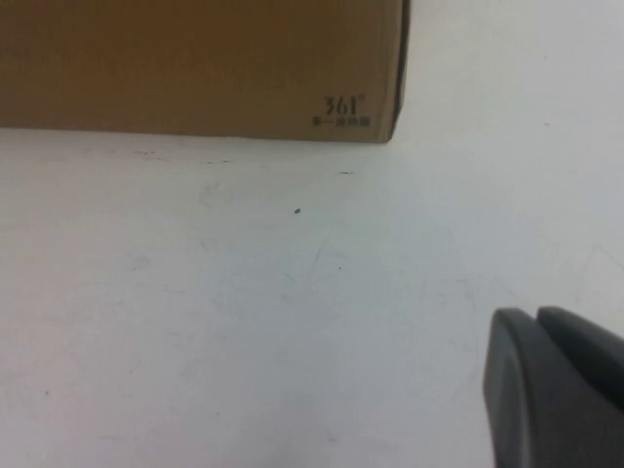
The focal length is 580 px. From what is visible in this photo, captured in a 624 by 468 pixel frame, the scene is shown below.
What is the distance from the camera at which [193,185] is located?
1.189ft

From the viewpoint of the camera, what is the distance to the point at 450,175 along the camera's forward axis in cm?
35.4

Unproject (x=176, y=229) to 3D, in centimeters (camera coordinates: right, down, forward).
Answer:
(-7.2, -0.6, 33.1)

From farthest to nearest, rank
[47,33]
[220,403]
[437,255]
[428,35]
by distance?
[428,35], [47,33], [437,255], [220,403]

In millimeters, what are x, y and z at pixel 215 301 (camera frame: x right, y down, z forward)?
(-43, 30, 288)

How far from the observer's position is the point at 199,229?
0.330m

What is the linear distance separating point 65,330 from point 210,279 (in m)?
0.072

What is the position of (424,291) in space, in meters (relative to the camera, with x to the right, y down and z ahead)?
(0.059, 0.025, 0.286)

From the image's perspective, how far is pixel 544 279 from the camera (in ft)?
0.940

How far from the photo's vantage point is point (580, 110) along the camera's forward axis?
39.9cm

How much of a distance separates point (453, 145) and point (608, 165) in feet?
0.296

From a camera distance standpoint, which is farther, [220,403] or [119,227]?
[119,227]

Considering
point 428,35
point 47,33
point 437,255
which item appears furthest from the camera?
point 428,35

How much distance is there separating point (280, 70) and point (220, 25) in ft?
0.143

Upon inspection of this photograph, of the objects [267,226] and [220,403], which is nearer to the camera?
[220,403]

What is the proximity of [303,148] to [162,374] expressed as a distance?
187 millimetres

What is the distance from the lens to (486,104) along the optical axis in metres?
0.412

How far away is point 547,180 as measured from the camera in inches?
13.54

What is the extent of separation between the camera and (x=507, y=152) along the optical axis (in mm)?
368

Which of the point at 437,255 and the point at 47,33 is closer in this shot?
the point at 437,255

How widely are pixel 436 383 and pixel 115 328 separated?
0.150 metres

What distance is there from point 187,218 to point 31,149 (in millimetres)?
146

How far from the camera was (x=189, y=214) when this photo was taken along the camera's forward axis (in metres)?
0.341
